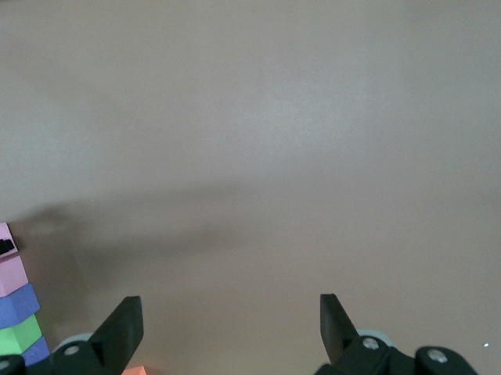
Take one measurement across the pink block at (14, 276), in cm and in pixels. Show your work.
Actual span ≈ 6.3 cm
Edge pixels: (14, 257), (14, 290)
Span in pixels = 290 - 257 = 33 px
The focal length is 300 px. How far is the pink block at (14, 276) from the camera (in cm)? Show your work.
Depth = focal length · actual span / span in pixels = 300 · 6.3 / 33 = 57.3 cm
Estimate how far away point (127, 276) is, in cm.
63.3
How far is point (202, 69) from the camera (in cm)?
57.6
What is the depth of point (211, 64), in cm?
57.5
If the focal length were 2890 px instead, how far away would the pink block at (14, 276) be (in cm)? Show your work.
Depth = focal length · actual span / span in pixels = 2890 · 6.3 / 33 = 551.7 cm
